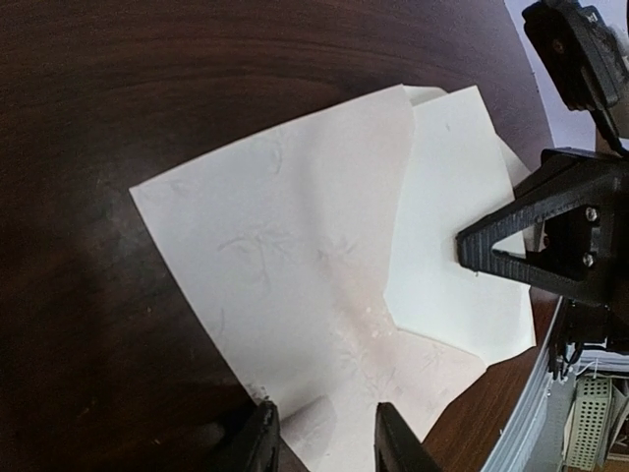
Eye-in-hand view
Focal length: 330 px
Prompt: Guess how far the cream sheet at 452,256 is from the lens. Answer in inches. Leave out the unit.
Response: 5.6

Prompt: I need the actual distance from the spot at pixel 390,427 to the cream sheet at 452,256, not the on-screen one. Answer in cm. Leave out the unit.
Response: 8.8

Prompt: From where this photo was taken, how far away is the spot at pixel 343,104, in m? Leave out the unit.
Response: 0.124

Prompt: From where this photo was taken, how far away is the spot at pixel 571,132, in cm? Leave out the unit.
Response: 43.0

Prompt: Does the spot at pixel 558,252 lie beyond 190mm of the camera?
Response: no

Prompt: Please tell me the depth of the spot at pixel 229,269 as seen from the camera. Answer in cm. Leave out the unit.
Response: 9.1

